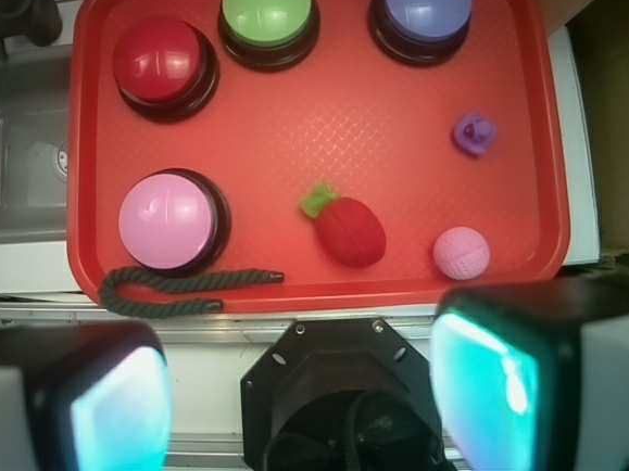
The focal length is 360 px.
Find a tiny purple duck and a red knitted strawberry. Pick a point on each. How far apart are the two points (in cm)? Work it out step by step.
Tiny purple duck: pixel (475, 132), depth ≈ 28.1 cm
Red knitted strawberry: pixel (349, 229), depth ≈ 26.1 cm
Gap in the image plane ≈ 12.8 cm
Depth gap = 28.1 − 26.1 = 2.0 cm
Straight-line distance = √(gap in the image plane² + depth gap²) = √(12.8² + 2.0²) = 13.0 cm
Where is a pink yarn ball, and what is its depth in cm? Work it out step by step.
Location: (460, 252)
Edge pixels: (437, 265), (486, 241)
Size in the image = √((486 − 437)² + (265 − 241)²) = 55 px
Physical size ≈ 4.0 cm
Distance from the camera = focal length × physical size ÷ size in the image = 360 × 4.0 ÷ 55 = 26.2 cm
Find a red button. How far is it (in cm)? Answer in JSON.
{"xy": [158, 62], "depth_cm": 26.9}
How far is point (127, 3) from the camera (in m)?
0.312
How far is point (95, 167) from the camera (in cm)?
29.9
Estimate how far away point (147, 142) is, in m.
0.302
